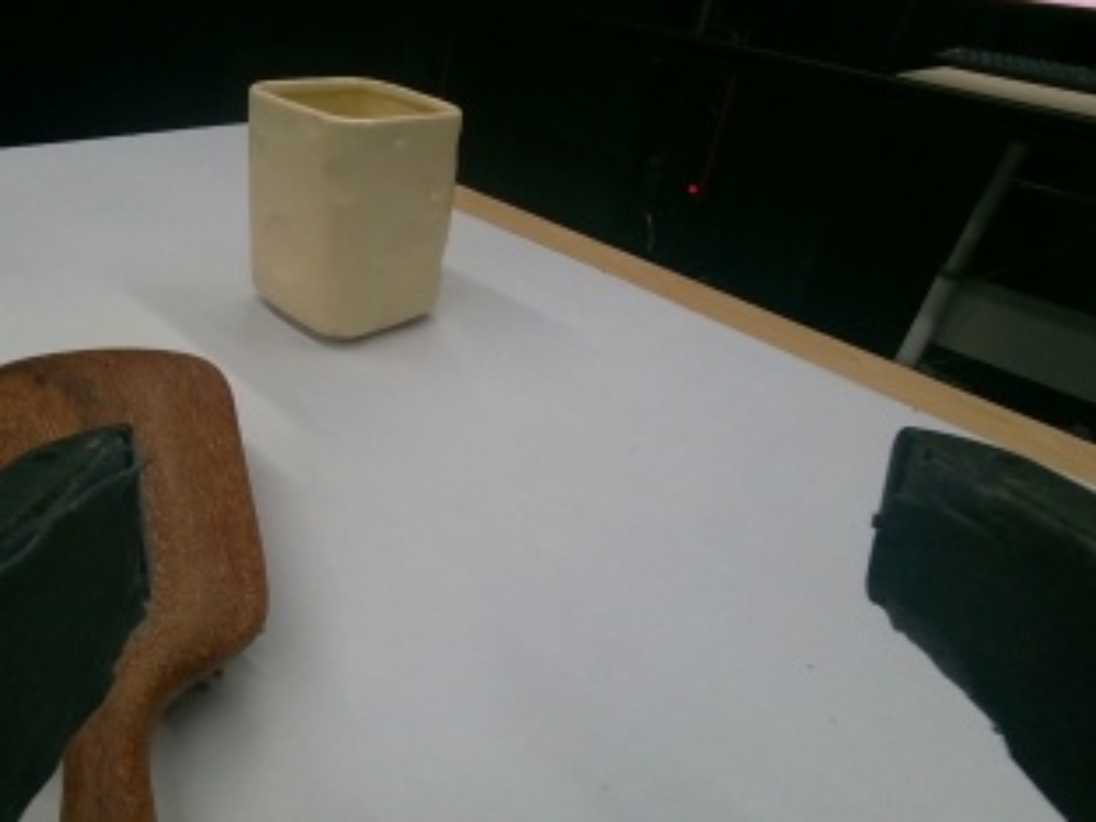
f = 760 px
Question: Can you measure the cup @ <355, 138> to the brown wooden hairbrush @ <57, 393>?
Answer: Around 6.4 inches.

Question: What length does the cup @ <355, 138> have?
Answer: Around 5.4 inches.

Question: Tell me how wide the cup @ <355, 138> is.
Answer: Around 3.8 inches.

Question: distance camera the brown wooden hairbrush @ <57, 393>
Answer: Around 9.2 inches.

